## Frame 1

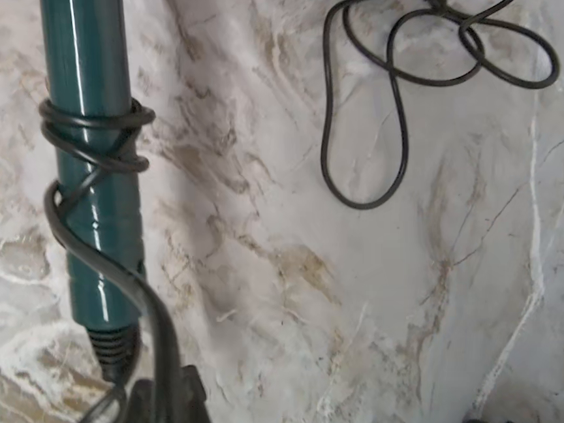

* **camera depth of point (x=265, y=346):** 36 cm.
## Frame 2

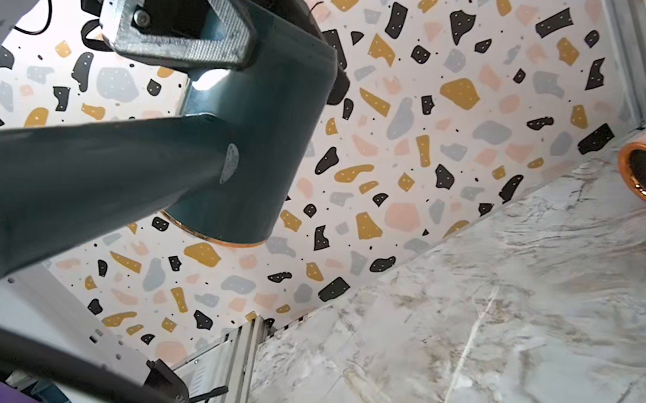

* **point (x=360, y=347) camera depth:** 52 cm.
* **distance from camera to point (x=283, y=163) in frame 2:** 21 cm.
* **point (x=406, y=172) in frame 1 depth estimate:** 40 cm.
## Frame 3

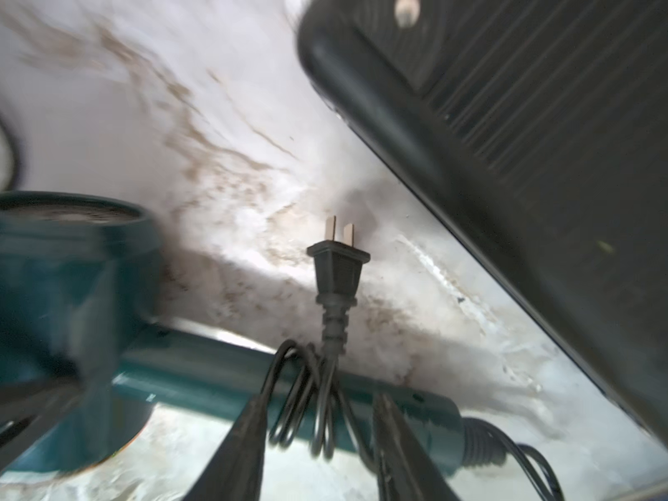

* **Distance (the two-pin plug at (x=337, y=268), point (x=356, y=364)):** 7 cm.
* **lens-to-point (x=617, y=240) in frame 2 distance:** 44 cm.
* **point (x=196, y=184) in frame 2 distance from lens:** 18 cm.
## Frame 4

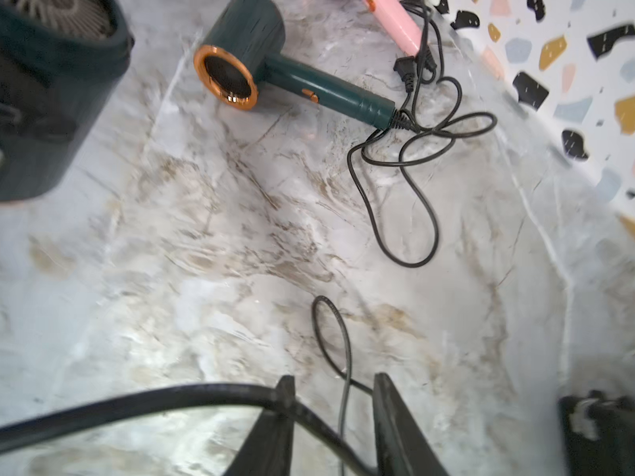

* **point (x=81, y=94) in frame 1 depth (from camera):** 16 cm.
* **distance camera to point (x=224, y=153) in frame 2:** 19 cm.
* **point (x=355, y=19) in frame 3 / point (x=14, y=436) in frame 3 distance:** 17 cm.
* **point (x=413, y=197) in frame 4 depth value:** 33 cm.
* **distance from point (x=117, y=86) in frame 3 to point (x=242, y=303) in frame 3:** 13 cm.
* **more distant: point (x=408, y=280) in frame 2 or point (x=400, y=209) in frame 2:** Point (x=400, y=209) in frame 2.
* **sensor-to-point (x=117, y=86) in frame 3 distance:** 14 cm.
